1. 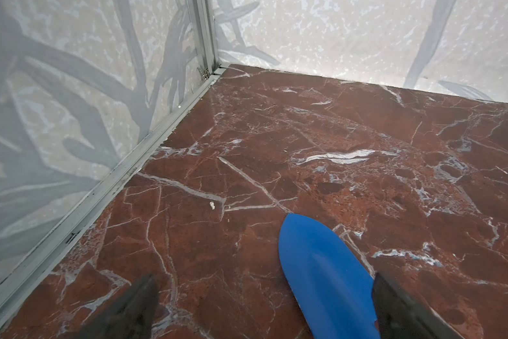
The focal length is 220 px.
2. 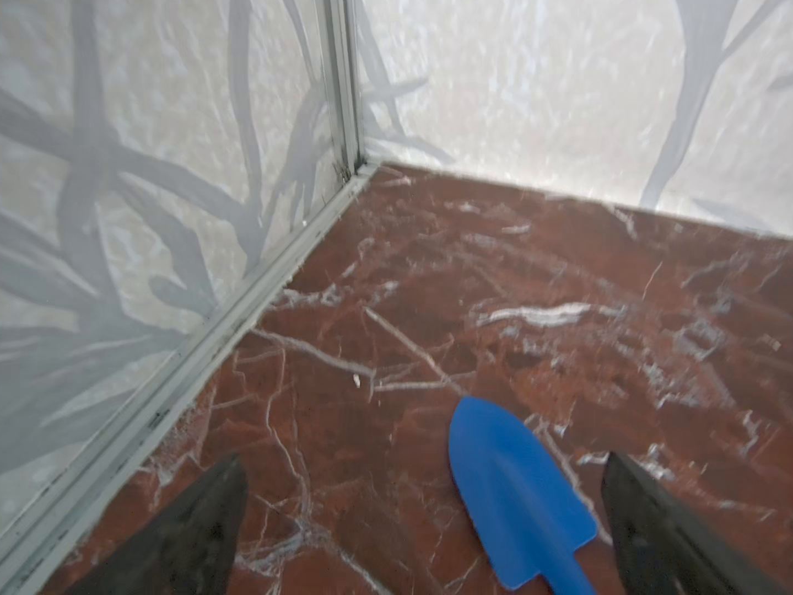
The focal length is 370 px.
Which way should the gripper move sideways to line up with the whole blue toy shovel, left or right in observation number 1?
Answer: right
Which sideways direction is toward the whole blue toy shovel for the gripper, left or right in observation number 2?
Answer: right
